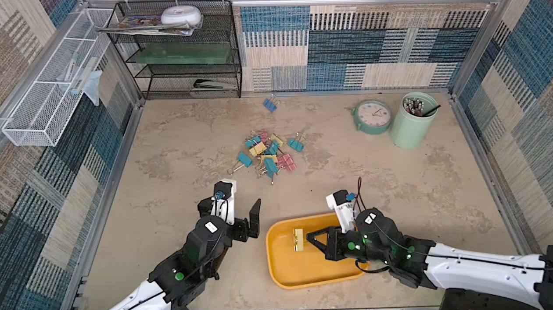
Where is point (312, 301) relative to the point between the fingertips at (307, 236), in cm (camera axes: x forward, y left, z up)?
0.6, -1.3, -15.8
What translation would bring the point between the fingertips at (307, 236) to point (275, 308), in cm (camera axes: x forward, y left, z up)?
-0.3, 7.5, -17.2
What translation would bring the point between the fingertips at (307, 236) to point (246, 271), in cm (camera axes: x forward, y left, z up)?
5.0, 15.0, -10.7
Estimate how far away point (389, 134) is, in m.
1.104
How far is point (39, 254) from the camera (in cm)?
77.0
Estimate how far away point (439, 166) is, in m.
1.027
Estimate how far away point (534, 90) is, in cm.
88.4
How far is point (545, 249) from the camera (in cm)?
86.1
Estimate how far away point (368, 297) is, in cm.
80.2
